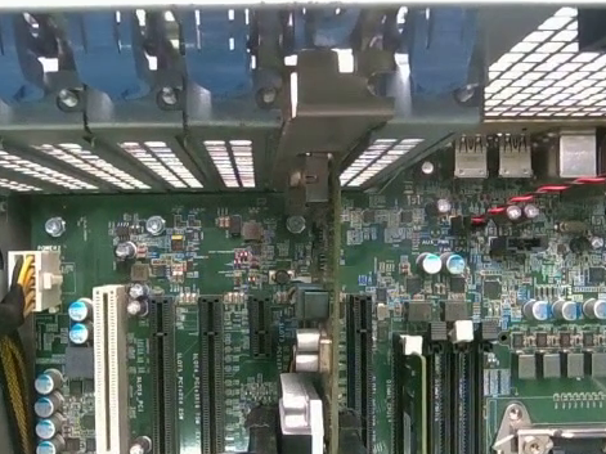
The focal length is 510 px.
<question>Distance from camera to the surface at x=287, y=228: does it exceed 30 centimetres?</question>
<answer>Nope.</answer>
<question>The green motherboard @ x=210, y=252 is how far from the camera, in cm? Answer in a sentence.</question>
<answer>The estimated depth of the green motherboard @ x=210, y=252 from the camera is 21.1 centimetres.</answer>
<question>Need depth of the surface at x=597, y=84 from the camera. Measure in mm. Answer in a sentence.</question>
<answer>Seen from the camera, the surface at x=597, y=84 lies at a depth of 149 millimetres.</answer>
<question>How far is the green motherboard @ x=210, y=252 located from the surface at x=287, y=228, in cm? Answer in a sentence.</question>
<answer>The segment joining the green motherboard @ x=210, y=252 and the surface at x=287, y=228 has a length of 3.4 centimetres.</answer>
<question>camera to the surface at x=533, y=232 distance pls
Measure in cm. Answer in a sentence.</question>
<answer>The surface at x=533, y=232 is at a depth of 22.2 centimetres.</answer>
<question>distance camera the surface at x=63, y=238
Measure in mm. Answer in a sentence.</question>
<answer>The camera is separated from the surface at x=63, y=238 by 206 millimetres.</answer>
